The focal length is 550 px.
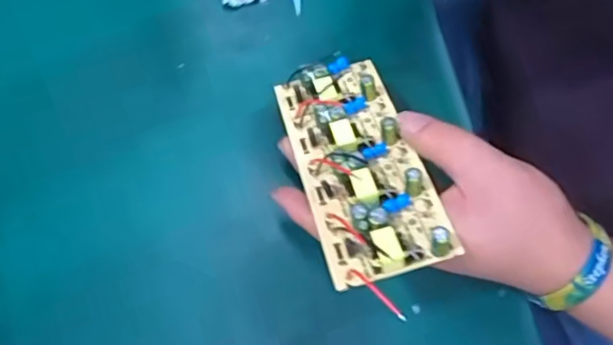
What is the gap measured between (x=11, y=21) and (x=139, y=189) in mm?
142

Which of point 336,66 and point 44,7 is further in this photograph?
point 44,7

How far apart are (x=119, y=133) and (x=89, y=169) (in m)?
0.033

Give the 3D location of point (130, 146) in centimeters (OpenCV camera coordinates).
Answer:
(-12.7, -1.9, 39.4)

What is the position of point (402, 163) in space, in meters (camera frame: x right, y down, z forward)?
(0.050, -0.005, 0.284)

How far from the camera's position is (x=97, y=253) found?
0.380 m

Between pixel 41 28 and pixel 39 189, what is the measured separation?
0.367 ft

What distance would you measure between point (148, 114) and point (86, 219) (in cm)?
8.6

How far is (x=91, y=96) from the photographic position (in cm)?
39.0

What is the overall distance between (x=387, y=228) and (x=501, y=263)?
0.217 ft

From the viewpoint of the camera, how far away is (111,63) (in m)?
0.388

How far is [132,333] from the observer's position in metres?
0.365

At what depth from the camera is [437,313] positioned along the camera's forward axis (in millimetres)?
348

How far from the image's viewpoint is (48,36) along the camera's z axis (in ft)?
1.248

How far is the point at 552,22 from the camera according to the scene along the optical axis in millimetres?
340

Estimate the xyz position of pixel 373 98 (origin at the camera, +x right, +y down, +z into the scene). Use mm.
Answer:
(38, -43, 315)

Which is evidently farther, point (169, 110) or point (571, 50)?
point (169, 110)

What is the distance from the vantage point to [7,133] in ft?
1.236

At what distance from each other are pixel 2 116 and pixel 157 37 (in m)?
0.118

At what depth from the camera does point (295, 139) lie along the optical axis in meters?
0.305
